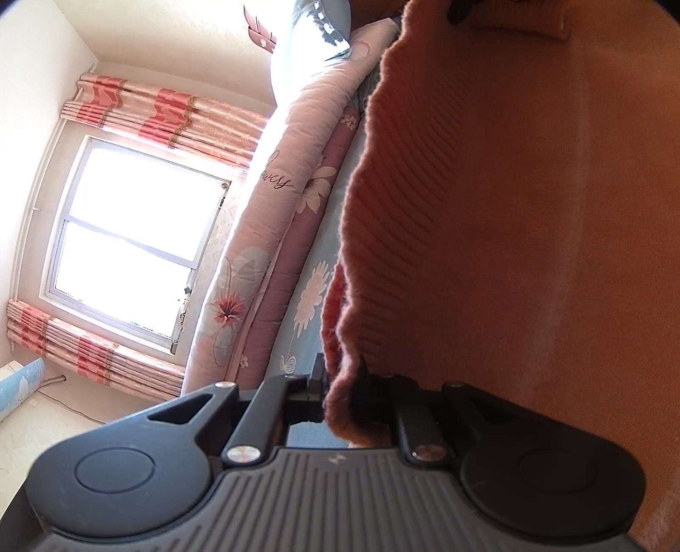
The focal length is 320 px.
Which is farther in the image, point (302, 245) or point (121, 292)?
point (121, 292)

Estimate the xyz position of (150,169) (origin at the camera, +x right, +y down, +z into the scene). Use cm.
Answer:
(-145.9, -91.8, 205.3)

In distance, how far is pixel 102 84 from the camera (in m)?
1.59

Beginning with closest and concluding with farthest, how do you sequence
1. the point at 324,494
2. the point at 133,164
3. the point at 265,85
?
the point at 324,494, the point at 265,85, the point at 133,164

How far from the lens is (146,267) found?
2.19 meters

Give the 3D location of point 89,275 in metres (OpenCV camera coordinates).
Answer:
(-2.058, -0.095, 2.052)

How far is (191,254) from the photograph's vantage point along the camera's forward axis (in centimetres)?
227.3

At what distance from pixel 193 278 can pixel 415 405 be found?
241.4 centimetres

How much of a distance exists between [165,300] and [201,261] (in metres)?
0.47

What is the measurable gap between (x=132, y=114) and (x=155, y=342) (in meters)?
1.82

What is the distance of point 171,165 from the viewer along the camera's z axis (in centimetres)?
209.4

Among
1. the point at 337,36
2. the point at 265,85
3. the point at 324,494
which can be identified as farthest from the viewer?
the point at 265,85

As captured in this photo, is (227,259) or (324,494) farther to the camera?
(227,259)

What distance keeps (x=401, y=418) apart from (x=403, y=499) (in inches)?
1.26

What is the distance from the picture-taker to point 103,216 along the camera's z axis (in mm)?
2008

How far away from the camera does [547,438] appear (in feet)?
0.18

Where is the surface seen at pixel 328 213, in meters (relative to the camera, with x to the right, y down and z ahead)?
(-0.018, -0.163, 0.697)

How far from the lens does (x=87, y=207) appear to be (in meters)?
1.95

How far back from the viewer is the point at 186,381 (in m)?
0.76

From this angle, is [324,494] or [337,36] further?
[337,36]

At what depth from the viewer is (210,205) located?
224.6cm

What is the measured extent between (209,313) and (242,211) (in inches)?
10.16

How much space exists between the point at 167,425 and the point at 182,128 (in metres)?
2.39
